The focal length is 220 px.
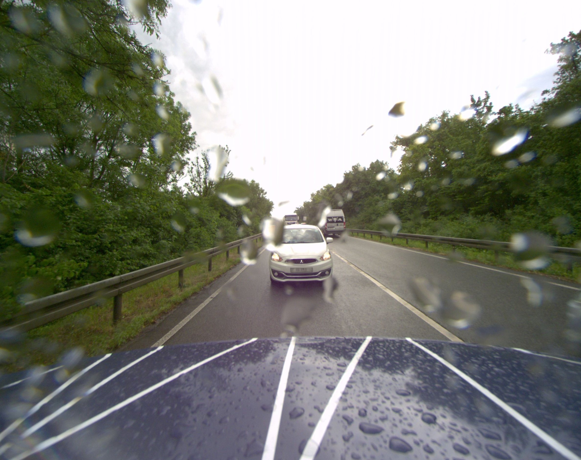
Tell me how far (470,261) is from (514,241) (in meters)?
3.00

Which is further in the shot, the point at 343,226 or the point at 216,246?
the point at 343,226

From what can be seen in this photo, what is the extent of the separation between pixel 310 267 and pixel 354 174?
106 feet

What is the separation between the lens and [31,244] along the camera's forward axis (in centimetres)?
462

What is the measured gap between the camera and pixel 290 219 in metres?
41.4

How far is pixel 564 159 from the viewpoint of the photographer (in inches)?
395

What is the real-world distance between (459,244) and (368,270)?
4719mm

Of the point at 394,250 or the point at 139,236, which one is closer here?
the point at 139,236

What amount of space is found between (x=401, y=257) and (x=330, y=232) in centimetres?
1055

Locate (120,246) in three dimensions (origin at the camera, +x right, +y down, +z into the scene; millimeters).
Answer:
(-4942, 476, 6581)

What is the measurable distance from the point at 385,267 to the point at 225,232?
1020cm

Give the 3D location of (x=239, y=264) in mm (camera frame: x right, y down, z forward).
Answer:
(-2069, 1395, 9044)

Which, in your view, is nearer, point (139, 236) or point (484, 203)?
point (139, 236)

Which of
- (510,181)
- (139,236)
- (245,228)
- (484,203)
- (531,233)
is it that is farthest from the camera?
(245,228)

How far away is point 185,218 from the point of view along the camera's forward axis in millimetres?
11744

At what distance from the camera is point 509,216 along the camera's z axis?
10.4 metres

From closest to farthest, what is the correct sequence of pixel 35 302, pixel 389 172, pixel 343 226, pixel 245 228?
pixel 35 302 < pixel 343 226 < pixel 245 228 < pixel 389 172

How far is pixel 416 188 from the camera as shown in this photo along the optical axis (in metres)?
17.1

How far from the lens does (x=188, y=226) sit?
11.3 m

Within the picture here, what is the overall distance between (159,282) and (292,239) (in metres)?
4.69

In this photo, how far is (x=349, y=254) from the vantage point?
1116cm

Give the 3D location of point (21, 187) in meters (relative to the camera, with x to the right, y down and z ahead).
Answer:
(-9.25, -1.47, 7.80)

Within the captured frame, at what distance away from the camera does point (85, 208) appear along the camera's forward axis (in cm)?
715
